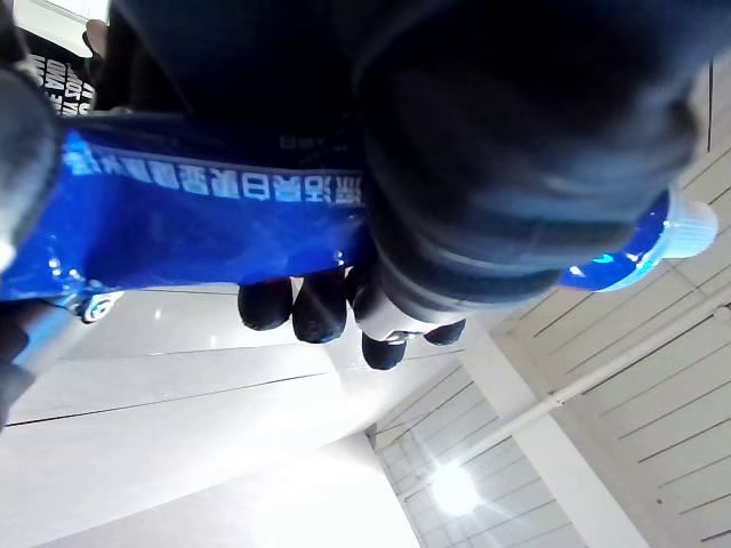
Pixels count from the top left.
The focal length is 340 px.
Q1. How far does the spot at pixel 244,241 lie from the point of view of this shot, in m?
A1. About 0.083 meters

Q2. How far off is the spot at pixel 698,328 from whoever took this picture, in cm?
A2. About 162.1 centimeters

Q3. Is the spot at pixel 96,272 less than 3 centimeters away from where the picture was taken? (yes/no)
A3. No

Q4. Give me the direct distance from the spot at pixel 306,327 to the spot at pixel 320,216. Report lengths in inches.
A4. About 2.1 inches

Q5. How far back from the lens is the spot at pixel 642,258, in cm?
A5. About 11.9 centimeters

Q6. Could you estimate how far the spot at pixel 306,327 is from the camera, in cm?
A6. About 12.5 centimeters

